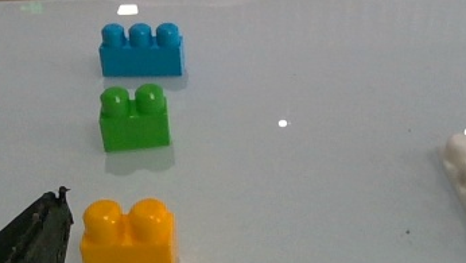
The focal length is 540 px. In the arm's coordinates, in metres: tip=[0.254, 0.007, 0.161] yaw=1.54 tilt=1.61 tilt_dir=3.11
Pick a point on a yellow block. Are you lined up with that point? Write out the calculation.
Yellow block: at (129, 242)
Where the gripper would land if lowered vertically: below the picture
Error right in the picture ~ -0.066 m
Error up in the picture ~ 0.192 m
Picture right, in the arm's axes = (cos(yaw), sin(yaw)) = (cos(1.54), sin(1.54)) = (0.031, 1.000)
Picture up, in the arm's axes = (-sin(yaw), cos(yaw)) = (-1.000, 0.031)
Move = error right * picture right + error up * picture up = -0.066 * (0.031, 1.000) + 0.192 * (-1.000, 0.031) = (-0.194, -0.060) m
Goal = tip + move = (0.254, 0.007) + (-0.194, -0.060) = (0.060, -0.053) m
Distance to move = sqrt((-0.194)**2 + (-0.060)**2) = 0.203 m
Lined up (within 0.02 m)? 0.203 >= 0.02, so no
